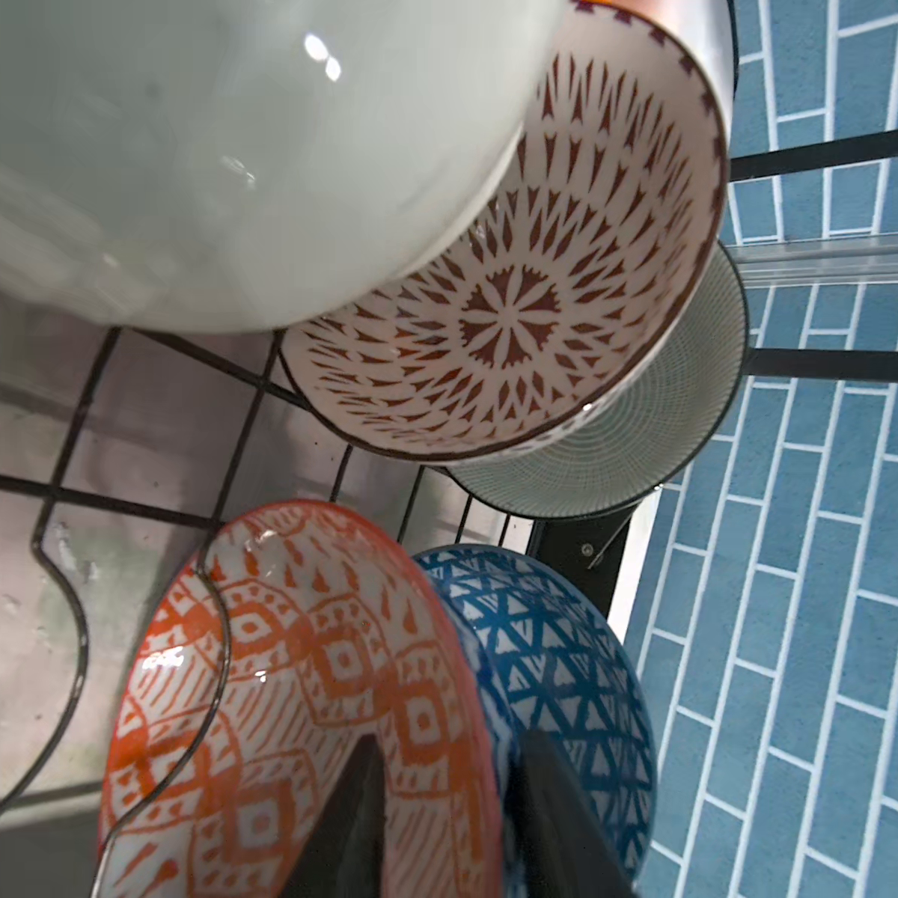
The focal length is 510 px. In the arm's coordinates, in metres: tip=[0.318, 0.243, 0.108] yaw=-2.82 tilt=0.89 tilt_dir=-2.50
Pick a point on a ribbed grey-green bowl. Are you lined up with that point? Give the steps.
Ribbed grey-green bowl: pixel (632, 435)
Spot straight below the gripper: (273, 635)
Offset right in the image ≈ 0.110 m
Offset up in the image ≈ 0.042 m
Image right, in the arm's axes = (cos(yaw), sin(yaw)) = (cos(-2.82), sin(-2.82)) = (-0.949, -0.316)
Image up, in the arm's axes = (-sin(yaw), cos(yaw)) = (0.316, -0.949)
Move = offset right × image right + offset up × image up = 0.110 × (-0.949, -0.316) + 0.042 × (0.316, -0.949) = (-0.091, -0.075) m
Target = tip + move = (0.318, 0.243) + (-0.091, -0.075) = (0.227, 0.168) m
Distance to move = √((-0.091)² + (-0.075)²) = 0.118 m
Lined up (within 0.02 m)? 0.118 ≥ 0.02, so no
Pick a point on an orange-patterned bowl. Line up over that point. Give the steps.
Orange-patterned bowl: pixel (273, 682)
Spot straight below the gripper: (273, 635)
Offset right in the image ≈ -0.001 m
Offset up in the image ≈ -0.013 m
Image right, in the arm's axes = (cos(yaw), sin(yaw)) = (cos(-2.82), sin(-2.82)) = (-0.949, -0.316)
Image up, in the arm's axes = (-sin(yaw), cos(yaw)) = (0.316, -0.949)
Move = offset right × image right + offset up × image up = -0.001 × (-0.949, -0.316) + (-0.013) × (0.316, -0.949) = (-0.003, 0.013) m
Target = tip + move = (0.318, 0.243) + (-0.003, 0.013) = (0.315, 0.256) m
Distance to move = √((-0.003)² + 0.013²) = 0.013 m
Lined up to begin with (within 0.02 m)? 0.013 < 0.02, so yes
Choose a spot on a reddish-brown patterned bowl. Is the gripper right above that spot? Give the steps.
Reddish-brown patterned bowl: pixel (516, 312)
Spot straight below the gripper: (273, 635)
Offset right in the image ≈ 0.079 m
Offset up in the image ≈ 0.080 m
Image right, in the arm's axes = (cos(yaw), sin(yaw)) = (cos(-2.82), sin(-2.82)) = (-0.949, -0.316)
Image up, in the arm's axes = (-sin(yaw), cos(yaw)) = (0.316, -0.949)
Move = offset right × image right + offset up × image up = 0.079 × (-0.949, -0.316) + 0.080 × (0.316, -0.949) = (-0.050, -0.101) m
Target = tip + move = (0.318, 0.243) + (-0.050, -0.101) = (0.268, 0.142) m
Distance to move = √((-0.050)² + (-0.101)²) = 0.113 m
Lined up (within 0.02 m)? 0.113 ≥ 0.02, so no
